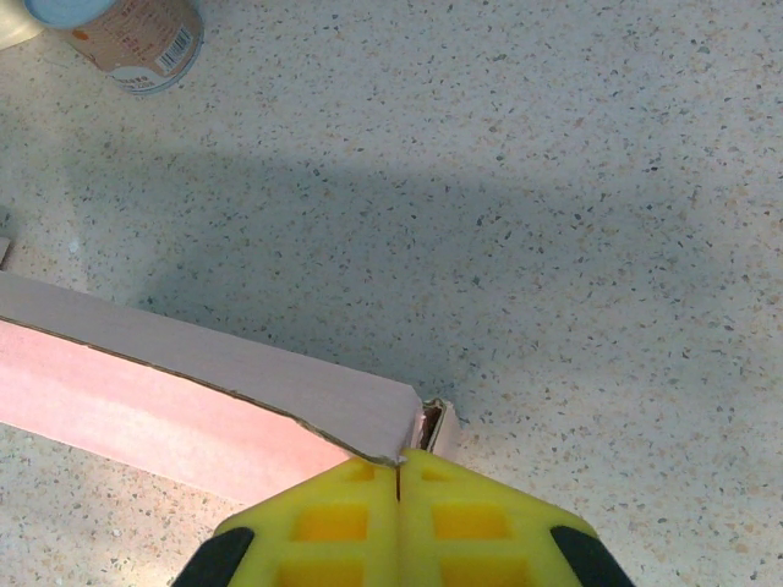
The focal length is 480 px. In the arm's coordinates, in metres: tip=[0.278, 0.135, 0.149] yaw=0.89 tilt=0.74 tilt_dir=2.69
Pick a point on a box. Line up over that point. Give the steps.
Box: pixel (237, 418)
Going straight down, the gripper lands at: (461, 445)
Offset right in the image ≈ -0.029 m
Offset up in the image ≈ 0.011 m
Image right, in the arm's axes = (cos(yaw), sin(yaw)) = (cos(0.89), sin(0.89)) = (0.629, 0.777)
Image up, in the arm's axes = (-sin(yaw), cos(yaw)) = (-0.777, 0.629)
Move = offset right × image right + offset up × image up = -0.029 × (0.629, 0.777) + 0.011 × (-0.777, 0.629) = (-0.027, -0.016) m
New position = tip + move = (0.278, 0.135) + (-0.027, -0.016) = (0.251, 0.119) m
Distance to move = √((-0.027)² + (-0.016)²) = 0.031 m
Lined up to begin with (within 0.02 m)? 0.031 ≥ 0.02, so no
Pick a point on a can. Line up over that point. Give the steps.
Can: pixel (142, 42)
Going straight down, the gripper lands at: (461, 445)
Offset right in the image ≈ -0.173 m
Offset up in the image ≈ 0.230 m
Image right, in the arm's axes = (cos(yaw), sin(yaw)) = (cos(0.89), sin(0.89)) = (0.629, 0.777)
Image up, in the arm's axes = (-sin(yaw), cos(yaw)) = (-0.777, 0.629)
Move = offset right × image right + offset up × image up = -0.173 × (0.629, 0.777) + 0.230 × (-0.777, 0.629) = (-0.288, 0.010) m
New position = tip + move = (0.278, 0.135) + (-0.288, 0.010) = (-0.010, 0.145) m
Distance to move = √((-0.288)² + 0.010²) = 0.288 m
Lined up to begin with (within 0.02 m)? 0.288 ≥ 0.02, so no
